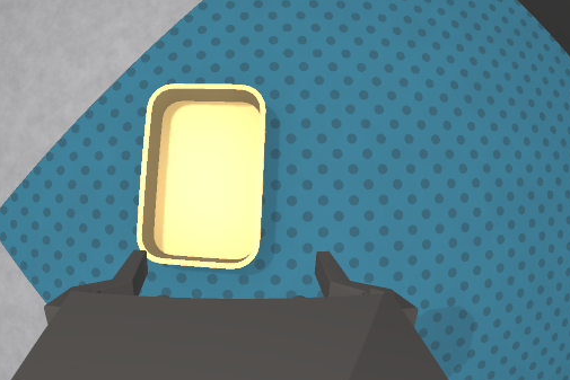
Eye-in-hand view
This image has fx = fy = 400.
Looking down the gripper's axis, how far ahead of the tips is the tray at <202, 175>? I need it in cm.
around 25.1 cm

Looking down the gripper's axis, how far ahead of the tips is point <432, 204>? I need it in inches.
around 8.8 in

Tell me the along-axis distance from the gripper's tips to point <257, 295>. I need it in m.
around 0.206 m

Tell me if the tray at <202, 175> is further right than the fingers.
no

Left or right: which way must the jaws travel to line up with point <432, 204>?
right

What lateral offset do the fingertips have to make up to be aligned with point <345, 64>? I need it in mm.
right: 122 mm

